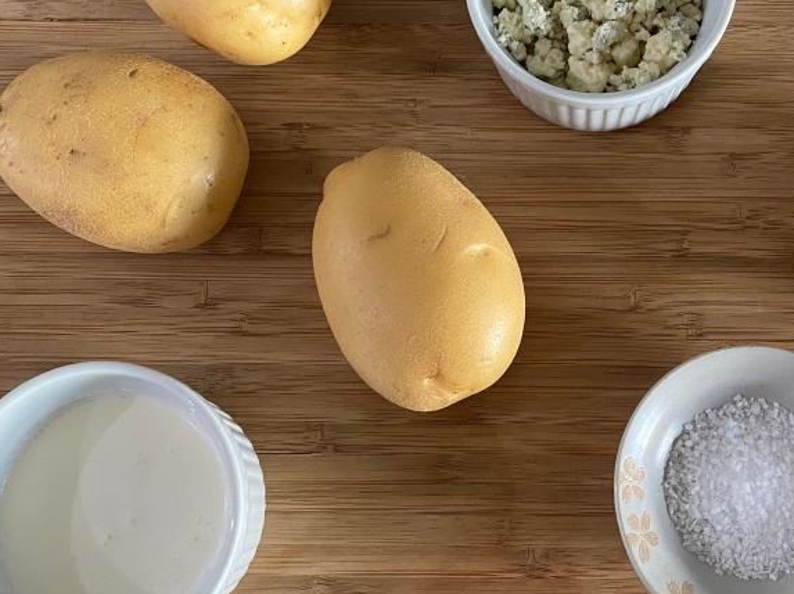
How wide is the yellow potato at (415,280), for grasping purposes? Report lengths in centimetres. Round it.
5 centimeters
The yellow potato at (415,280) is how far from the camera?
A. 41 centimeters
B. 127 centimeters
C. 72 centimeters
A
